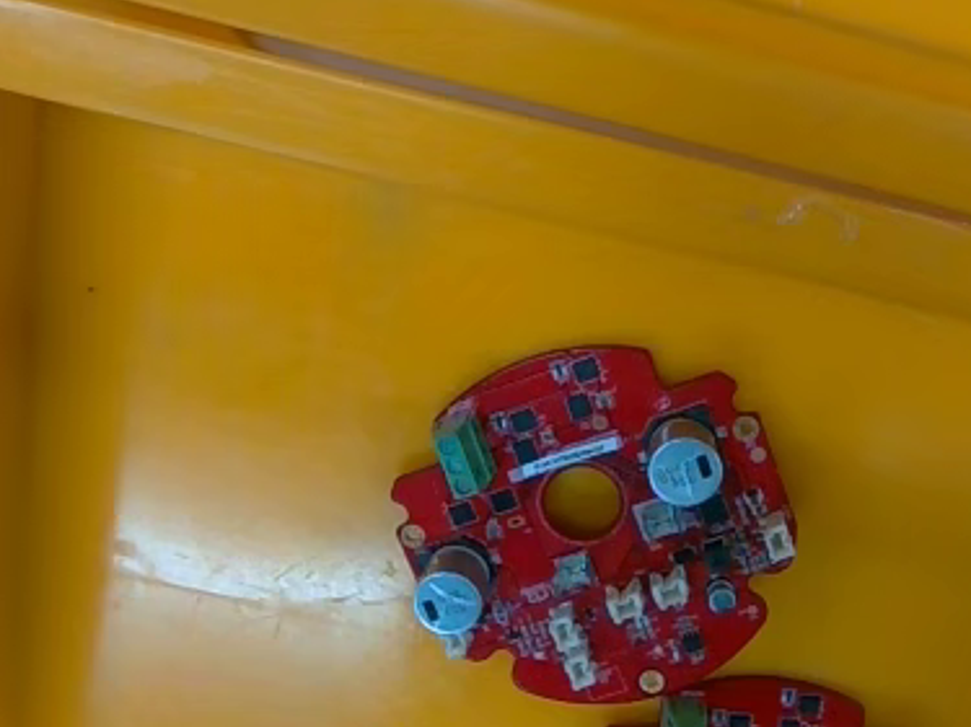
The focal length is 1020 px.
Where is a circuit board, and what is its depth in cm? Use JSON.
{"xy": [697, 495], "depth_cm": 22.2}
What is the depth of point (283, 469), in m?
0.252
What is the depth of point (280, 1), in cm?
14.9
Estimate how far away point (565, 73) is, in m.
0.151
